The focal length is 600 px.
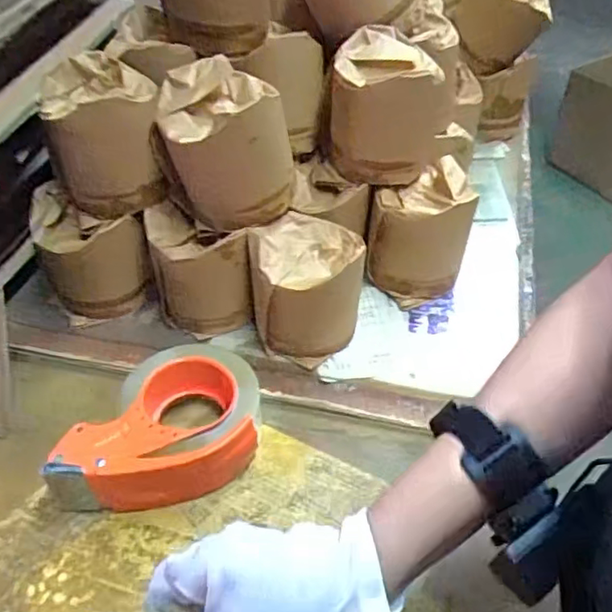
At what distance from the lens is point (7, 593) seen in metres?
0.432

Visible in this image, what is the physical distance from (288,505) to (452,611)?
142mm

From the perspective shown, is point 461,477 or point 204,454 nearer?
point 461,477

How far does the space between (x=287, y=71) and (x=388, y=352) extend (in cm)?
29.3

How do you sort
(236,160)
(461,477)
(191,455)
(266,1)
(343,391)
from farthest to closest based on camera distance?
(266,1)
(343,391)
(236,160)
(191,455)
(461,477)

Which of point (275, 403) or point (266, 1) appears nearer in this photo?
point (275, 403)

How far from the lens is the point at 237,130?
1.546ft

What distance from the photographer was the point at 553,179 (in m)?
1.792

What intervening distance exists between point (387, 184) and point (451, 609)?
1.250ft

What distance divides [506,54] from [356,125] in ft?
0.801

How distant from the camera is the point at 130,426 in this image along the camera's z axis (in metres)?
0.463

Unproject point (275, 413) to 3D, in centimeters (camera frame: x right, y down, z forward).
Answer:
(-2.7, 9.7, 53.9)

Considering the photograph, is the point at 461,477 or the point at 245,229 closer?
the point at 461,477

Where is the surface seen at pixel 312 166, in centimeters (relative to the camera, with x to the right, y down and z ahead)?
(0.6, -14.9, 63.6)

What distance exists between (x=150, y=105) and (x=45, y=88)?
0.379ft

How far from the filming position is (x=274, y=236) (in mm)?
546

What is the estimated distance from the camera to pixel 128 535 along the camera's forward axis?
461 mm

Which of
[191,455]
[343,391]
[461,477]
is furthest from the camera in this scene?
[343,391]

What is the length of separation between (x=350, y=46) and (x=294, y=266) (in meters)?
0.220

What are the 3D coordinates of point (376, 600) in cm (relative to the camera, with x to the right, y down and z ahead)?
(3.5, 14.5, 29.4)

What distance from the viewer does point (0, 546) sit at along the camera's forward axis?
0.458m

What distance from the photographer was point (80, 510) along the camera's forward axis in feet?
1.561

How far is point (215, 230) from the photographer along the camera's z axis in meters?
0.569
